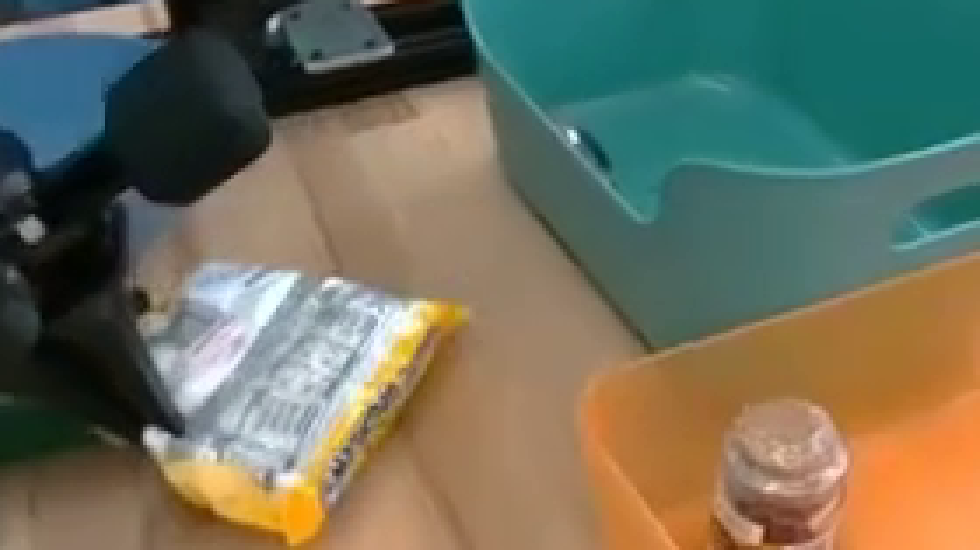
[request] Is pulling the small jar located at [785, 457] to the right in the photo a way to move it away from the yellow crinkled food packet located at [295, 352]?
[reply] yes
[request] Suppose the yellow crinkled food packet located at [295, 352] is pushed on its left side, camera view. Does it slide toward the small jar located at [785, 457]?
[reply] yes
